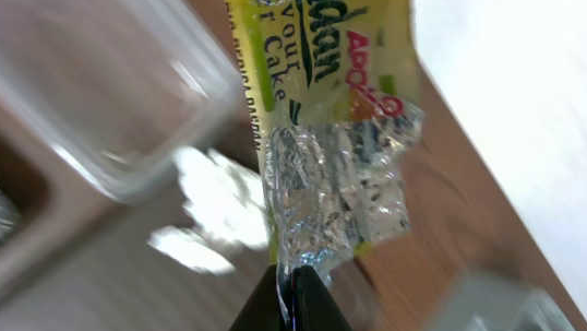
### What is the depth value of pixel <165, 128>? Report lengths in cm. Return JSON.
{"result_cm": 34.5}

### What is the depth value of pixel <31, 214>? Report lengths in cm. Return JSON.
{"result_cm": 30.2}

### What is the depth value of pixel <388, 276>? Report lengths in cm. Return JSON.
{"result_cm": 45.8}

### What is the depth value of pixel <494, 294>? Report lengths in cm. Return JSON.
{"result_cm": 45.0}

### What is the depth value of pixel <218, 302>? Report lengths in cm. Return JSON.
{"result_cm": 36.8}

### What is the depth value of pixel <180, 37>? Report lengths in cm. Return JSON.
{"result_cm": 35.2}

